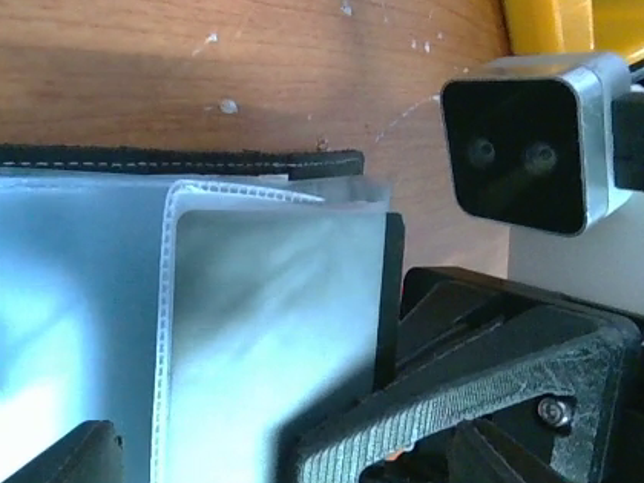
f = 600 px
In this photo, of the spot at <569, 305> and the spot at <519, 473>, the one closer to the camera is the spot at <519, 473>.
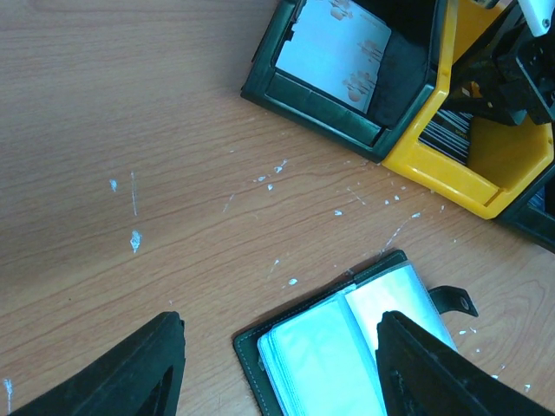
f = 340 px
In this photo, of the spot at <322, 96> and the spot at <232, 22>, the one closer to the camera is the spot at <322, 96>.
